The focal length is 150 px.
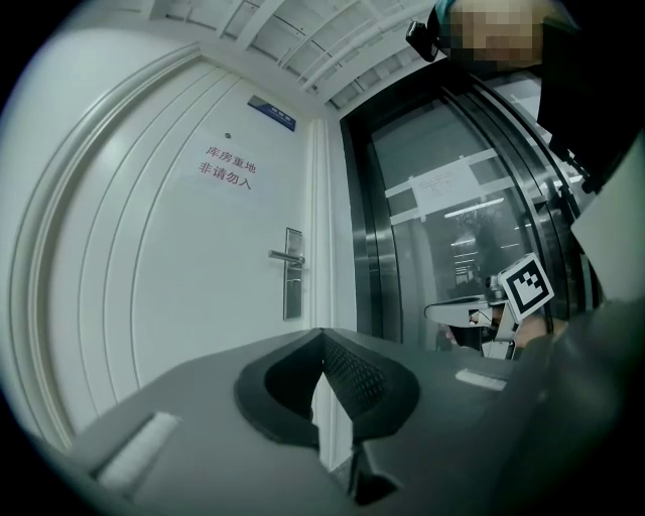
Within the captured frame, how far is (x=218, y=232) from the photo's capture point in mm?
389

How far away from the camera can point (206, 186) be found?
0.38m

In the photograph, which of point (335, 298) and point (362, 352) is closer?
point (362, 352)

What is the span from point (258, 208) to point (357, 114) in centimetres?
135.8

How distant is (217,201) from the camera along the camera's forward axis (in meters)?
0.40

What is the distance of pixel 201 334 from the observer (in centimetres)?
30.6

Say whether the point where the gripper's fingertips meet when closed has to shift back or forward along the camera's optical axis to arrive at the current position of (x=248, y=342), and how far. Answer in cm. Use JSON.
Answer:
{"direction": "forward", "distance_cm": 27.6}

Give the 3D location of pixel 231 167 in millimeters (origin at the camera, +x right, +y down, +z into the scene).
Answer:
(-318, -300, 438)

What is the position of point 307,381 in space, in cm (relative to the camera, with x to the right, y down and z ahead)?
(-1.0, 8.4, 8.2)

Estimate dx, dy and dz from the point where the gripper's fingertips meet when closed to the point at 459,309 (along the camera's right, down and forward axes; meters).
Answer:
(0.187, 0.027, 0.056)

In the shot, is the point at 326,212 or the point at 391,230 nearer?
the point at 326,212

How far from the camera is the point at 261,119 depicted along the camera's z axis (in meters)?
0.56

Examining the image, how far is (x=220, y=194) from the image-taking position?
405mm

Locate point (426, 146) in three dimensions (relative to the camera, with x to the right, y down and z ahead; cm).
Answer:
(62.2, -64.4, 68.8)

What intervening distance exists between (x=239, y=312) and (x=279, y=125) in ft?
2.85

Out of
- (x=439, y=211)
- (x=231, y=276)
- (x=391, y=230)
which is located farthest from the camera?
(x=391, y=230)

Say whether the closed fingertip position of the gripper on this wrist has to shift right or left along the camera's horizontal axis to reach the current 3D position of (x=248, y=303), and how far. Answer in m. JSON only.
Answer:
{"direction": "left", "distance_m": 0.230}

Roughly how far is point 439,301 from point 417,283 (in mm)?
131

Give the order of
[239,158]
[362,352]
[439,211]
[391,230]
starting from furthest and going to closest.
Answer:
1. [391,230]
2. [439,211]
3. [239,158]
4. [362,352]

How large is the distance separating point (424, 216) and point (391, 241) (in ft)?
0.70

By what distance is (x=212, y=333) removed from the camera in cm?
32.6

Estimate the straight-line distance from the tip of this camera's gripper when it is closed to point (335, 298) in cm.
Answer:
50.1

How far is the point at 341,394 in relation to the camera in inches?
3.08

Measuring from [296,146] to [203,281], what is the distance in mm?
742

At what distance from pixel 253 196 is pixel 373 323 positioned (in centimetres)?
73.1

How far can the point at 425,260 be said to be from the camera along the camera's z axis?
637 millimetres

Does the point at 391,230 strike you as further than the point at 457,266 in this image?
Yes
